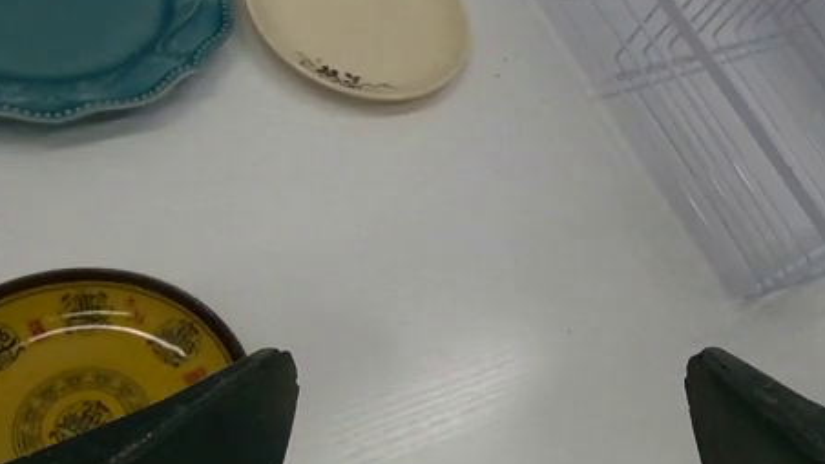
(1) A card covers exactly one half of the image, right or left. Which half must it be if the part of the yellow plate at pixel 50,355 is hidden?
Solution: Left
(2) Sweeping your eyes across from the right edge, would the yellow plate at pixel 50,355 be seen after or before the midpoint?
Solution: After
